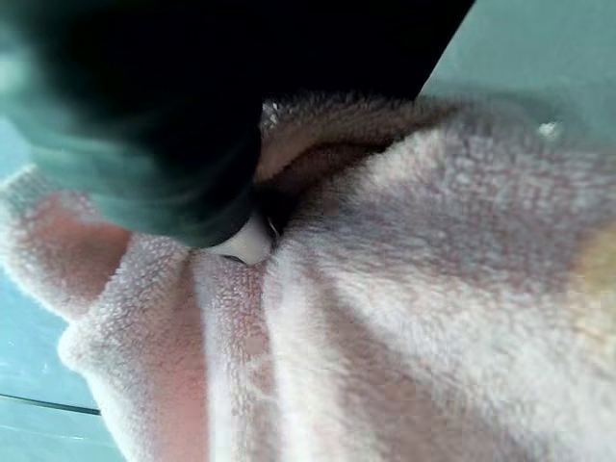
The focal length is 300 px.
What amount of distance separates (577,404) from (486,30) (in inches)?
8.30

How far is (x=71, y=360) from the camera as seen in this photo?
88 millimetres

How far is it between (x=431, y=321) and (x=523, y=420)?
0.117ft

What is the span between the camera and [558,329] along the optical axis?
90 mm

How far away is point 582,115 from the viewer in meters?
0.19

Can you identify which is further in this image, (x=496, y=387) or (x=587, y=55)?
(x=587, y=55)

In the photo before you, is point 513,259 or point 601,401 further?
point 513,259

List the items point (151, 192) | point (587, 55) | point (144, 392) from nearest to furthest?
point (151, 192), point (144, 392), point (587, 55)

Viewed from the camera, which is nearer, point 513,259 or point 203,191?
point 203,191

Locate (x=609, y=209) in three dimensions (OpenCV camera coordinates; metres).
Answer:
(0.098, -0.011, 0.092)

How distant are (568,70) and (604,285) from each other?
0.579ft

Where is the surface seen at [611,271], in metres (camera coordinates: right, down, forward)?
(0.092, 0.008, 0.086)

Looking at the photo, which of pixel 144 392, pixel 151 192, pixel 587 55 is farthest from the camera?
pixel 587 55

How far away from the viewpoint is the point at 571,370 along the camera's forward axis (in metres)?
0.09

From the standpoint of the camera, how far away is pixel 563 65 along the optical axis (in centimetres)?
18.6

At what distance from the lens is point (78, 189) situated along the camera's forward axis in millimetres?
73

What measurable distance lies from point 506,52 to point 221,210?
0.709ft

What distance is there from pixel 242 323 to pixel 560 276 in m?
0.10

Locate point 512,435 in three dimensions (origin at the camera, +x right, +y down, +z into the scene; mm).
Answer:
(65, 56, 89)

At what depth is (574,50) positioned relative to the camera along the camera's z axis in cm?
18.2

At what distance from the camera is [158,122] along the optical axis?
63mm

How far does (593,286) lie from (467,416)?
5.4cm

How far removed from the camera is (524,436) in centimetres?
8.8
